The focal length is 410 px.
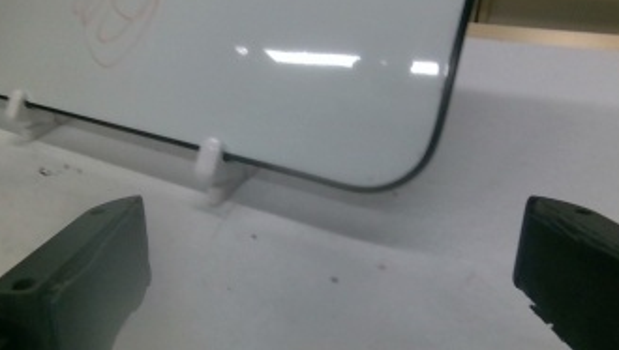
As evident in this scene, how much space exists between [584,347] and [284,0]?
18.0cm

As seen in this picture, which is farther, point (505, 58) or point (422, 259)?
point (505, 58)

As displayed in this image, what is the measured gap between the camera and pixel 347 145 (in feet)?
0.594

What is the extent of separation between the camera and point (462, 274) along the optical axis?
17.2 cm

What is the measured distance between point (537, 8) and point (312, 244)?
1.388 metres

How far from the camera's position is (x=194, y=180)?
0.763ft

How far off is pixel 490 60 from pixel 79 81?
0.990 ft

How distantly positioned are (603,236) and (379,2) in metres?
0.137

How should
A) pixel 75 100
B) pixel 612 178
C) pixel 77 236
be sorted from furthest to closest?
pixel 75 100, pixel 612 178, pixel 77 236

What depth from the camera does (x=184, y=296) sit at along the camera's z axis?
0.555ft

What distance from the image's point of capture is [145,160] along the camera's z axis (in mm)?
252

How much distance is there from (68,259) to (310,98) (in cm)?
14.0

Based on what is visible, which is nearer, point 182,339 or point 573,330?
point 573,330

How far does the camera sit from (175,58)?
22.1 centimetres

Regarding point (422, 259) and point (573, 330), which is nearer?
point (573, 330)

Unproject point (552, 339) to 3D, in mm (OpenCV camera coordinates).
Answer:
(87, 59, 147)

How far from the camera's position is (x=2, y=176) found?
0.812 feet

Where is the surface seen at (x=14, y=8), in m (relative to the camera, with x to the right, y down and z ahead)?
(-0.209, -0.118, 0.281)

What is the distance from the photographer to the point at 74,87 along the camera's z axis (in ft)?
0.821

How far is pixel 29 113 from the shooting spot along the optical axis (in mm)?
272

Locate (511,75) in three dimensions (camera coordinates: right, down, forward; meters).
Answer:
(0.150, -0.074, 0.310)

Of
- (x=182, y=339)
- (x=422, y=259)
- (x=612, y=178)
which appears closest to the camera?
(x=182, y=339)
